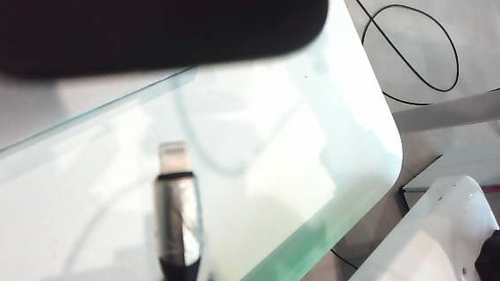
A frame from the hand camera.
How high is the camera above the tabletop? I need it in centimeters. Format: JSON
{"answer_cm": 25.3}
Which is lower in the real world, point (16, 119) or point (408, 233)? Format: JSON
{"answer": "point (16, 119)"}
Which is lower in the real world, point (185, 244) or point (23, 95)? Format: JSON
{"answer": "point (23, 95)"}
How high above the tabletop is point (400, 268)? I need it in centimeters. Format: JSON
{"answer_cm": 7.0}
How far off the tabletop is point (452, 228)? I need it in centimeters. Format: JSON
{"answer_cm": 7.3}
